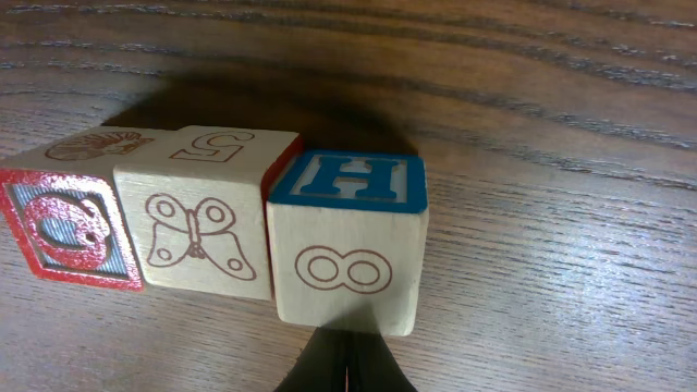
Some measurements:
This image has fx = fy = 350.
> To crop the blue-topped block at (344, 180) out of this picture while leaving the pale block at (194, 188) in, which edge, right or left, should the crop come from?
(a) left
(b) right
b
> If a robot told to pick up whichever of the blue-topped block at (344, 180) or the pale block at (194, 188) is on the right grabbed the wrong one, which did it grab?
(a) the blue-topped block
(b) the pale block
b
